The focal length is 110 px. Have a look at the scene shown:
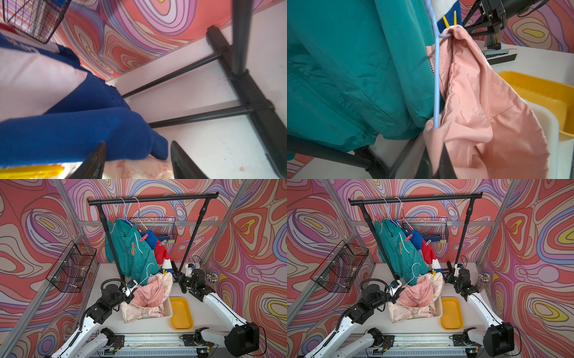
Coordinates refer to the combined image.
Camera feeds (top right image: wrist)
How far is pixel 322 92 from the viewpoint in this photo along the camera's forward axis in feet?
0.665

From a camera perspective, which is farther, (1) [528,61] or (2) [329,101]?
(1) [528,61]

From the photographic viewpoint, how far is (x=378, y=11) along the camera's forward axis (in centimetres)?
11.9

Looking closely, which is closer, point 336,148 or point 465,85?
point 465,85

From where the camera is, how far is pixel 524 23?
53.6 cm

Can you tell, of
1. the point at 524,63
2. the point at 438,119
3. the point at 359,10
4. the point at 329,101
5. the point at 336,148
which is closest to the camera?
the point at 438,119

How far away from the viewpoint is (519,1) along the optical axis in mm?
221

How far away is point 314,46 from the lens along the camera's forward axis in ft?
0.431

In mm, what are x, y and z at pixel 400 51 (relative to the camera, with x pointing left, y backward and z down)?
(37, -137, -45)

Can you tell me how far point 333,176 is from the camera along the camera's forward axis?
0.417 m

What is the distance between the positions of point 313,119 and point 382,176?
0.240 meters

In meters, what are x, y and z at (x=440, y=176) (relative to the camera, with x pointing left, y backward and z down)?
(-0.005, -0.062, 0.045)

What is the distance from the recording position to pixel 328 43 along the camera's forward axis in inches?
5.24

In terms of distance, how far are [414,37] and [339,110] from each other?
8.60 inches

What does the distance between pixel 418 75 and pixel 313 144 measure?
10.26 inches

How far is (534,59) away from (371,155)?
30.45 inches

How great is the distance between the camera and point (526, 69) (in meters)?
0.465
